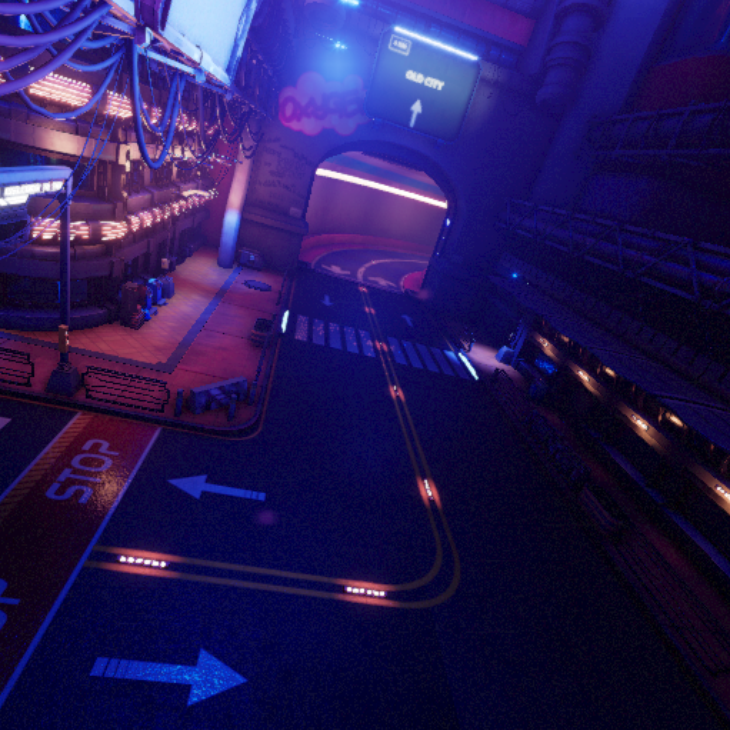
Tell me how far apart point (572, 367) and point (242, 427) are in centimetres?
1942

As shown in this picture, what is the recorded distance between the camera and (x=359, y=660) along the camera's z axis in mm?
9995

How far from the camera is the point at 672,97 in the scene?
30.5 metres

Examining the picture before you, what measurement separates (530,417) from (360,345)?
11.1 m

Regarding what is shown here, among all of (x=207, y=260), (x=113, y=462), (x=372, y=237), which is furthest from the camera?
(x=372, y=237)

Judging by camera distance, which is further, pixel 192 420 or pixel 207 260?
pixel 207 260

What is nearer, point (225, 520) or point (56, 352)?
point (225, 520)

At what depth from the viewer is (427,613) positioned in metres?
11.7

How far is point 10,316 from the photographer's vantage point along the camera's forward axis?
18058mm

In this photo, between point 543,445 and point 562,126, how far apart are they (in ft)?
88.5

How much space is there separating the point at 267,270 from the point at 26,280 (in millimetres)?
21201

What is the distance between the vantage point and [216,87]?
708 inches

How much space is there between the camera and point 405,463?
59.0 ft

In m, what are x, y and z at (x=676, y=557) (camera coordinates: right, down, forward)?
(11.71, 7.31, 17.08)

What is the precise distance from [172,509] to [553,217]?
1202 inches

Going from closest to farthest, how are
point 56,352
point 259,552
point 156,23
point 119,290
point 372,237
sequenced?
point 156,23, point 259,552, point 56,352, point 119,290, point 372,237

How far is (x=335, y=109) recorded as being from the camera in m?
35.3

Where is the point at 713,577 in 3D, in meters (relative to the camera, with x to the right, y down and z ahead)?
(12.49, 7.69, 16.26)

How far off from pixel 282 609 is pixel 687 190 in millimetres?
33949

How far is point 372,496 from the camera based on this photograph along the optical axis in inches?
611

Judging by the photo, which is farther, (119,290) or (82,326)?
(119,290)

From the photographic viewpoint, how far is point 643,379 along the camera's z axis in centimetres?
1673

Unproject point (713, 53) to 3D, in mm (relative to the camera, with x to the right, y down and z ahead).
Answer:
(20455, -18190, 28436)
